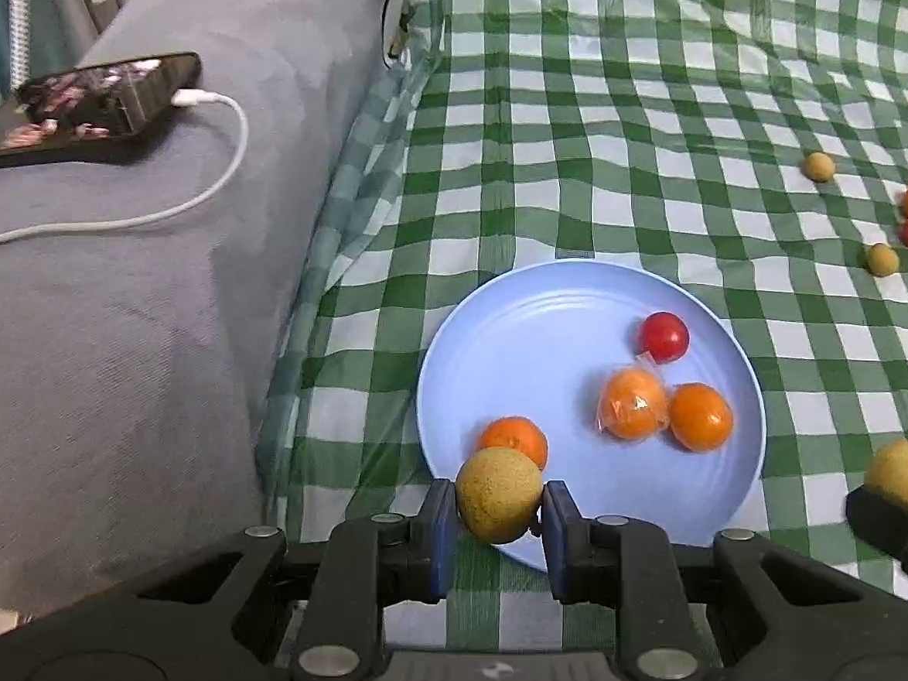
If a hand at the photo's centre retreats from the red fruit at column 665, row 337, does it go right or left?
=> left
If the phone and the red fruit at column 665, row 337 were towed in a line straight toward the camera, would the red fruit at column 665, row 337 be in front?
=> no
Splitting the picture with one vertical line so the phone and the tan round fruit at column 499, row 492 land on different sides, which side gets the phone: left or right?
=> left
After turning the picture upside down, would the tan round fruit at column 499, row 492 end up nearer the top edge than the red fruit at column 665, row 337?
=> yes
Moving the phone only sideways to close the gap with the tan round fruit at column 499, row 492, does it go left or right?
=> right
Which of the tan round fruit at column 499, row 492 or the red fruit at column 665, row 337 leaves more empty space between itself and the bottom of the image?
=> the red fruit
